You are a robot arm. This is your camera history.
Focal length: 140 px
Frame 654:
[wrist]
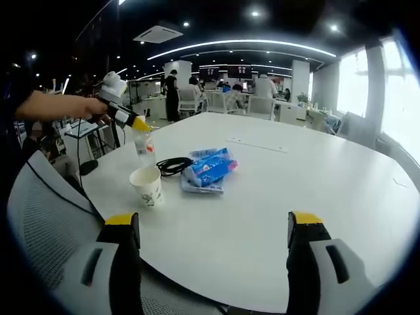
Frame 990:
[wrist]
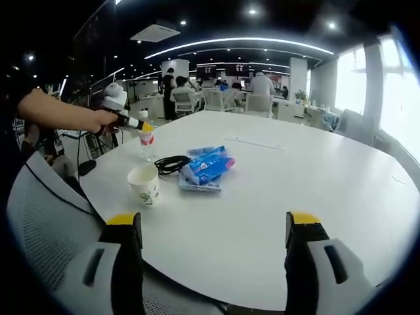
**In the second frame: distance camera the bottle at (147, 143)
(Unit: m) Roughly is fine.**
about 0.44 m

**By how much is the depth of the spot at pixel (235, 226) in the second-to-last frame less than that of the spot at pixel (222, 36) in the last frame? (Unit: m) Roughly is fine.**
2.97 m

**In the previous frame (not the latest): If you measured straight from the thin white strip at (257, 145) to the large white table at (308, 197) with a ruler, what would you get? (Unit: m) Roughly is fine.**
about 0.35 m

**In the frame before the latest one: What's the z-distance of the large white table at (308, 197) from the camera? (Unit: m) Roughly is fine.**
about 0.30 m

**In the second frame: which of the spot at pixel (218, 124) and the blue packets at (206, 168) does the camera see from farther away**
the spot at pixel (218, 124)

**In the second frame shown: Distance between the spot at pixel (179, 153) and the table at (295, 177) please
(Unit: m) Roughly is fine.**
about 0.42 m

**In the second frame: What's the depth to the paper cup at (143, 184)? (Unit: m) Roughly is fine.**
about 0.24 m

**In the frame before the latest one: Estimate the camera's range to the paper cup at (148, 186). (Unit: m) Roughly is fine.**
about 0.25 m

